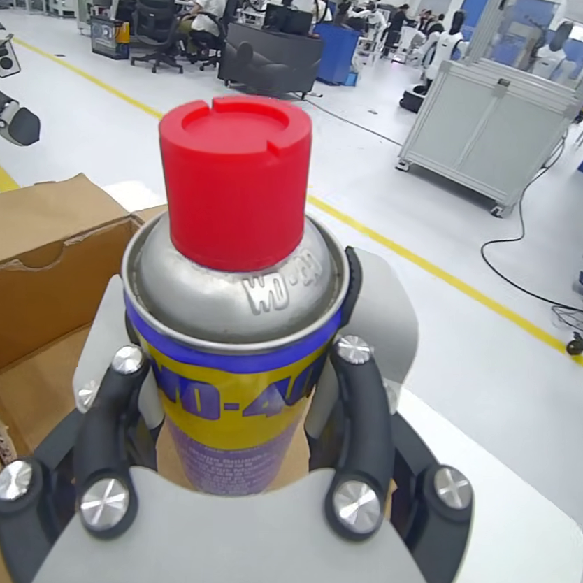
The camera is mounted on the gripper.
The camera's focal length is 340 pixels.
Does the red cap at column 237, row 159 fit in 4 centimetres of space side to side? yes
